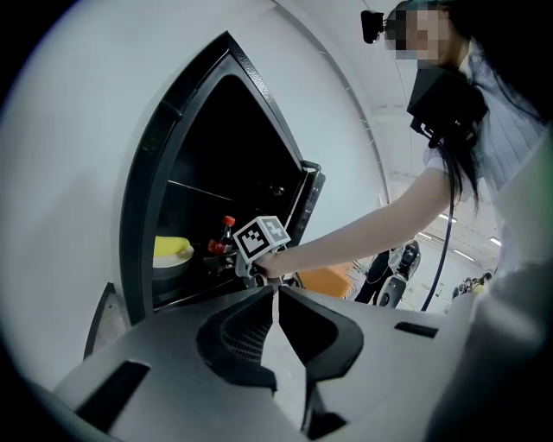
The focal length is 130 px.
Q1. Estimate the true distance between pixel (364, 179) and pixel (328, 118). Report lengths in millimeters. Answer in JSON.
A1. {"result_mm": 1448}

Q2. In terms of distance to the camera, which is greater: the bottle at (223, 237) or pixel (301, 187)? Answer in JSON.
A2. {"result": "pixel (301, 187)"}

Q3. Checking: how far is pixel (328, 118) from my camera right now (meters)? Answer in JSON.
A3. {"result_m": 1.157}

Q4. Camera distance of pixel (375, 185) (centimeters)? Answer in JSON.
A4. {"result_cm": 254.8}

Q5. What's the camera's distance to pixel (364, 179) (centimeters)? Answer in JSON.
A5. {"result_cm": 209.3}

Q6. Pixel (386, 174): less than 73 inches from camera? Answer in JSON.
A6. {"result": false}

